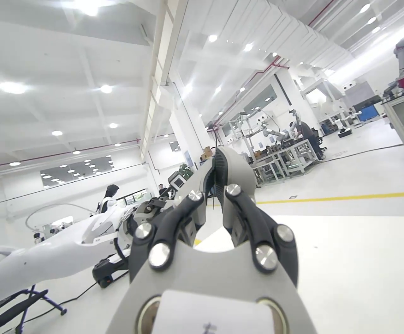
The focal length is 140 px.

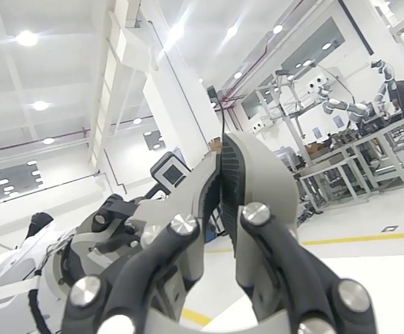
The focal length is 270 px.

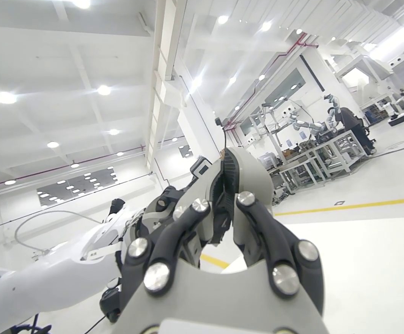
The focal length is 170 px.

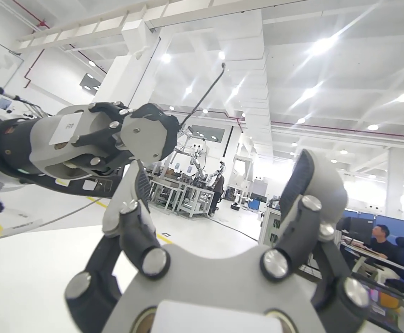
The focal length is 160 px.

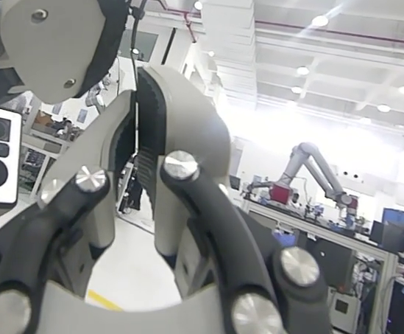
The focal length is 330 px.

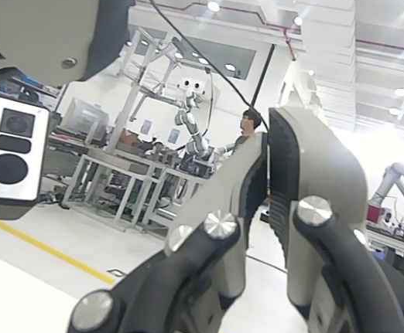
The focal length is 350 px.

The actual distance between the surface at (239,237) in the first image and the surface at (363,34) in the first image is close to 804.5 cm.
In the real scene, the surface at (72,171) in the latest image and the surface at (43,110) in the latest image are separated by 448.5 cm, point to point.
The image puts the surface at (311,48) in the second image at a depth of 600.2 cm.
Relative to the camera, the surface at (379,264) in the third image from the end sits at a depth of 215.5 cm.
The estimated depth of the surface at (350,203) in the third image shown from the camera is 200.6 cm.
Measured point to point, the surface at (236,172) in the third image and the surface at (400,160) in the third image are 401.0 cm apart.
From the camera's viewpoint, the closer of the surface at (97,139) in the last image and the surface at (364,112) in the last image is the surface at (97,139) in the last image.
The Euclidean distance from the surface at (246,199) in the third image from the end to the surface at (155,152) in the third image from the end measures 682.2 cm.
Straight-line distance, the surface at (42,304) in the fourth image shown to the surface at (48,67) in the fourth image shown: 773.3 cm.
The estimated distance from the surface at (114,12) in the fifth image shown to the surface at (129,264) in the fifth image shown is 327.6 cm.
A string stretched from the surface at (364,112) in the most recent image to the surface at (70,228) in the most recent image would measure 524.1 cm.
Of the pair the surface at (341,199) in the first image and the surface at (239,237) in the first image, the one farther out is the surface at (341,199) in the first image.
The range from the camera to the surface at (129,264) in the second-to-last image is 319.3 cm.
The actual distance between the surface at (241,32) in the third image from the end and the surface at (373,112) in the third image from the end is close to 384.5 cm.
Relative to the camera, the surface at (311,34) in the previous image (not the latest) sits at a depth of 577.3 cm.
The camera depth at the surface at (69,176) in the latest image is 452.4 cm.
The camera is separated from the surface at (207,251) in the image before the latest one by 8.2 cm.
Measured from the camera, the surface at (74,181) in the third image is 635.3 cm away.
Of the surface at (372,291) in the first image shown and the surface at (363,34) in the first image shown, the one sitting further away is the surface at (363,34) in the first image shown.
